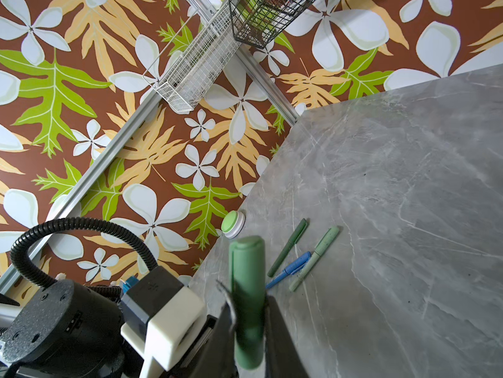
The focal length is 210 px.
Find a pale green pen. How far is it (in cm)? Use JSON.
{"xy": [315, 258], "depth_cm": 38.7}
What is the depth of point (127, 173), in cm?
63.5
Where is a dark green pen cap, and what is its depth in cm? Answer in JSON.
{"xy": [248, 262], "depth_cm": 8.1}
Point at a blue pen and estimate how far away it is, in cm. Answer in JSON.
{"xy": [292, 266], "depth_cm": 41.1}
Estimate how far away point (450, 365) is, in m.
0.211
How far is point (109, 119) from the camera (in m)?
0.599
